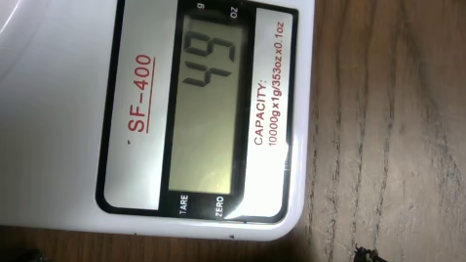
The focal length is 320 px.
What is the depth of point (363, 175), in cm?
11.6
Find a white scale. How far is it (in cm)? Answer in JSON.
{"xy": [105, 118], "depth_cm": 9.0}
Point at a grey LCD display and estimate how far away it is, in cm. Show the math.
Location: (212, 63)
Opposite edges: (199, 191), (214, 23)
Size in the image = sqrt((214 - 199)^2 + (191 - 23)^2) = 169 px
Physical size: about 5.2 cm
Distance from the camera = focal length * physical size / size in the image = 320 * 5.2 / 169 = 9.8 cm
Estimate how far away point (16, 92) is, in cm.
8.6
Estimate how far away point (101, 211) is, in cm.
8.7
